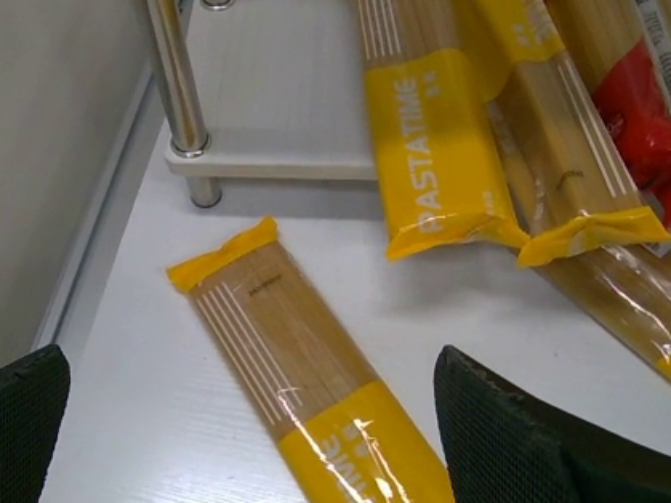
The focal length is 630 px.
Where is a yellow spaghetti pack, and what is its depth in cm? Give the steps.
Pixel: (373, 479)
Opposite edges: (281, 452), (388, 388)
Apparent span = √((388 - 281)² + (452 - 388)²) = 125 px
Real span ≈ 8.1 cm
Depth = focal length · real span / apparent span = 630 · 8.1 / 125 = 40.8 cm
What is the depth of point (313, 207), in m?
0.51
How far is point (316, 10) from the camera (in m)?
0.51
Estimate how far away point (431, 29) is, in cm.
45.3
